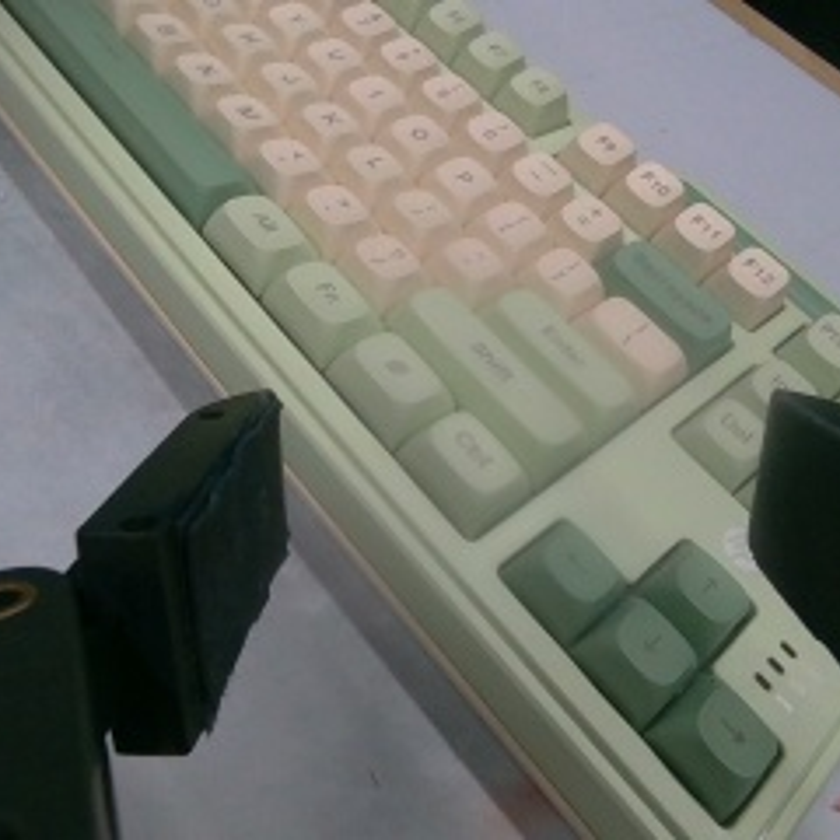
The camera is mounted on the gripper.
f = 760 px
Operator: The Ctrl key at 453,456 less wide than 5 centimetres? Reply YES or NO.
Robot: YES
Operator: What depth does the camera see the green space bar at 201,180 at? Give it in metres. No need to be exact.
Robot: 0.17
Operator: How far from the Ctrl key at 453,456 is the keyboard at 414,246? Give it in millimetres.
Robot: 60
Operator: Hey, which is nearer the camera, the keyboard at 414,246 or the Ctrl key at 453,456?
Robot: Ctrl key
